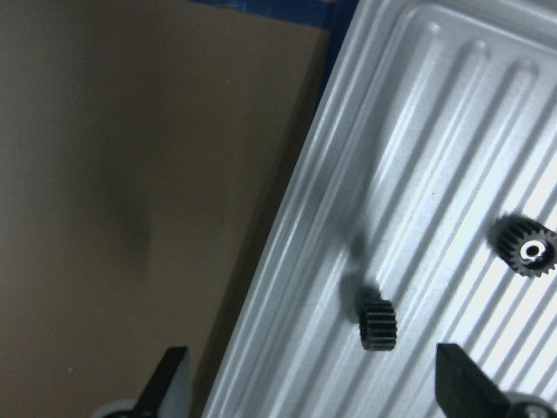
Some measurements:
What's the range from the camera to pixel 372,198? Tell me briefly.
Somewhere near 176 mm.
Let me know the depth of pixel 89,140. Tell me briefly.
I'd say 180 mm.
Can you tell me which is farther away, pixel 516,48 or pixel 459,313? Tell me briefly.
The more distant is pixel 459,313.
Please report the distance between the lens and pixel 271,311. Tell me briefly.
194 mm or so.
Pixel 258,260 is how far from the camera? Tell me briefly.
Around 189 mm.
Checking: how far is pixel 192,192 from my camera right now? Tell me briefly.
Depth: 182 mm.
